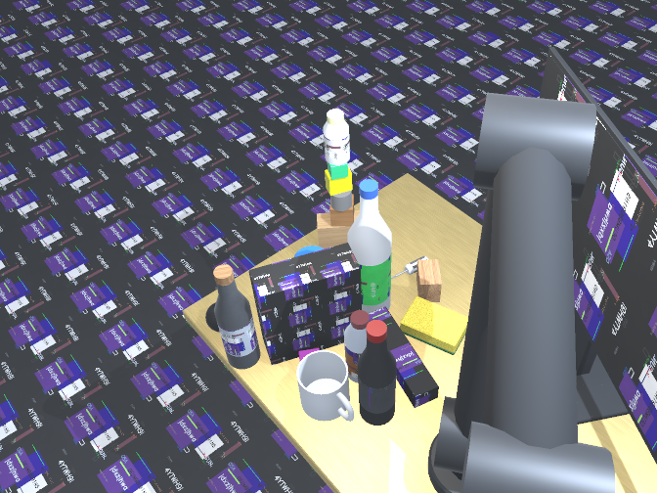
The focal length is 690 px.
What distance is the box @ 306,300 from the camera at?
Roughly 3.8 ft from the viewpoint.
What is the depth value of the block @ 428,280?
Around 4.2 ft.
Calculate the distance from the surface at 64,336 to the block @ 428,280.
It comes to 4.4 ft.
